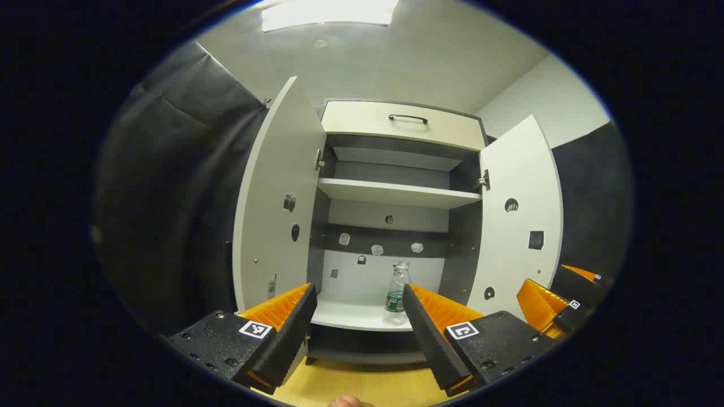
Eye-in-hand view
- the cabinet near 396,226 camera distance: 0.683 metres
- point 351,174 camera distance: 0.727 metres
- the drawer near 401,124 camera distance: 0.475 metres
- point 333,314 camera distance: 0.467 metres
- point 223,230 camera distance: 0.601 metres
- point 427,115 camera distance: 0.480 metres
